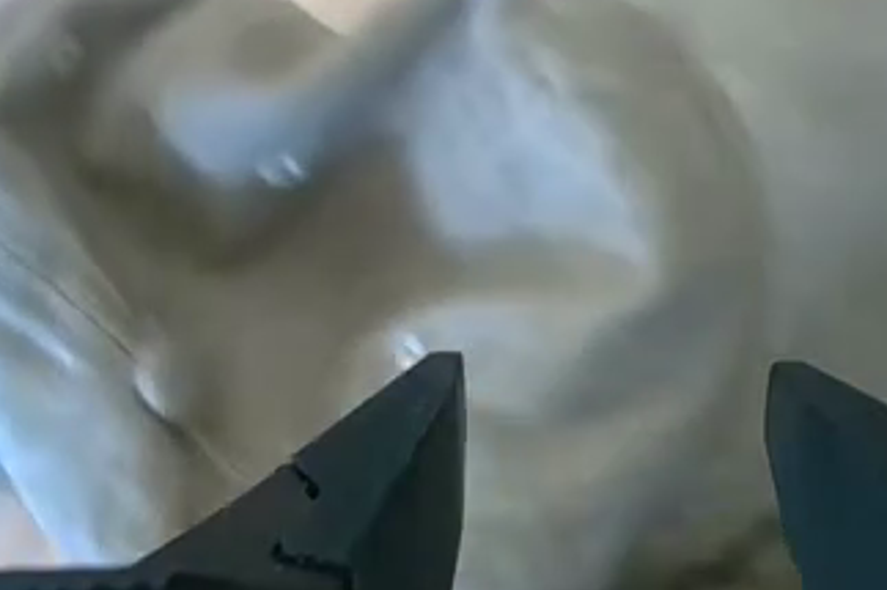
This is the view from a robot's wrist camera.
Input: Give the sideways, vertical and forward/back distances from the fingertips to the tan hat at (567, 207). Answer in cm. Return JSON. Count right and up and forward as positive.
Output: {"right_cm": -0.7, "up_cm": 1.0, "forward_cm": 4.5}
